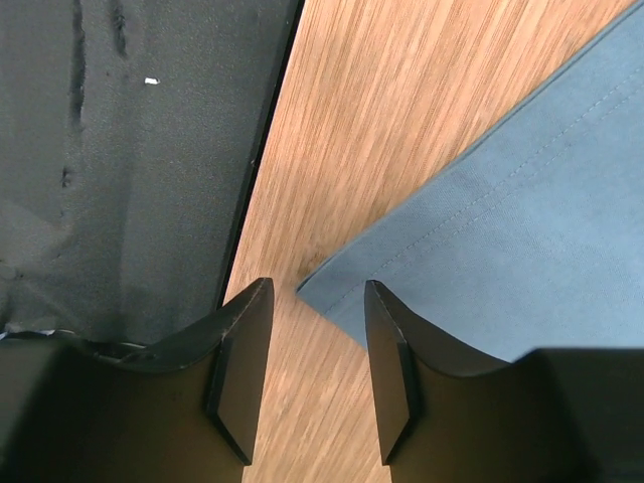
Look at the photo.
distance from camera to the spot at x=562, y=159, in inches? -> Around 5.7in
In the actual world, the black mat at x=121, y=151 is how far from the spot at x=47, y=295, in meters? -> Around 0.071m
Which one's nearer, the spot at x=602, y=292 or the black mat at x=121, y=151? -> The black mat at x=121, y=151
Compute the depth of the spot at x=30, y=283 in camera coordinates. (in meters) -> Around 0.153m
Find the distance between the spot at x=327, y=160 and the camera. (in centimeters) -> Around 14.0cm
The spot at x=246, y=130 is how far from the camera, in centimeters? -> Around 13.3cm
